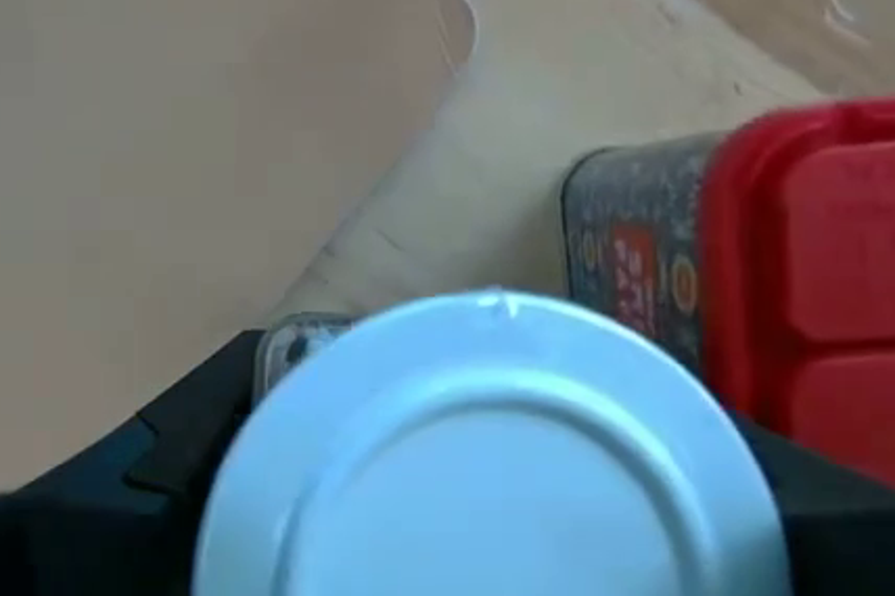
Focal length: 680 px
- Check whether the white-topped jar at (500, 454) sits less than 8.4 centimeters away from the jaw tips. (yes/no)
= yes
